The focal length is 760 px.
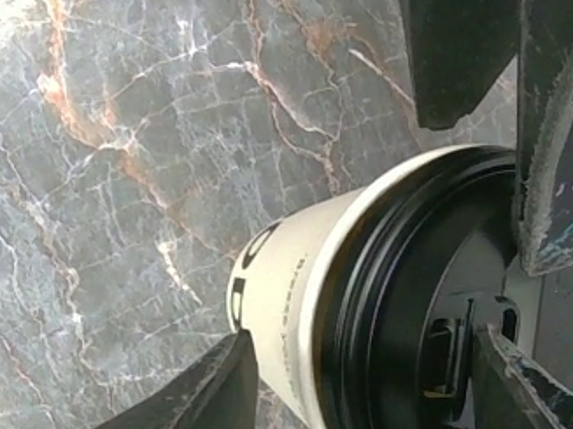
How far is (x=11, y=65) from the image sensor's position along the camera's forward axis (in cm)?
24.3

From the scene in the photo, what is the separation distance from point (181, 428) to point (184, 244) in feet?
0.544

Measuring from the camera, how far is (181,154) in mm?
259

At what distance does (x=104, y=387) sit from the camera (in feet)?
0.820

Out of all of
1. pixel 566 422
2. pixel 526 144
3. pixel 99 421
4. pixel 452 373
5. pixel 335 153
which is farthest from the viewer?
pixel 335 153

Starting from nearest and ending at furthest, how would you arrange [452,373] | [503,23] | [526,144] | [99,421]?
1. [526,144]
2. [452,373]
3. [503,23]
4. [99,421]

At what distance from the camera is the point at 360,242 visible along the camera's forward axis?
0.504 ft

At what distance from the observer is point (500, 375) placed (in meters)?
0.114

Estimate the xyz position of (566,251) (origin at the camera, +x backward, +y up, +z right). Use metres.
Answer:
(-0.142, -0.007, 0.055)

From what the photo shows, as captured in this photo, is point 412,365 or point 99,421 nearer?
point 412,365

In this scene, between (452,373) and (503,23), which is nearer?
(452,373)

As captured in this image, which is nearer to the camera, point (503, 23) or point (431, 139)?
point (503, 23)

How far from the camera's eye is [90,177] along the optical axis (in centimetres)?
25.0

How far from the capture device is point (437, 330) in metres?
0.147

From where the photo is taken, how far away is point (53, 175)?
0.808 ft

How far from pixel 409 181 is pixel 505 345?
44 millimetres

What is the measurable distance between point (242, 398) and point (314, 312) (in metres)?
0.029

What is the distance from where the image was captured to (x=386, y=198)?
6.21 inches

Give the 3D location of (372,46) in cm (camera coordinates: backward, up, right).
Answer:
(-28.3, 6.2, 3.3)

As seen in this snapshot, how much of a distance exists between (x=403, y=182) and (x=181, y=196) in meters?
0.116

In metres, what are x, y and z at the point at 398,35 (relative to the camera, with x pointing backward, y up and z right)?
(-0.287, 0.067, 0.043)

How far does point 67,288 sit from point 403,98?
138mm

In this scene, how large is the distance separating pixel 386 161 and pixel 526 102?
16.2 centimetres
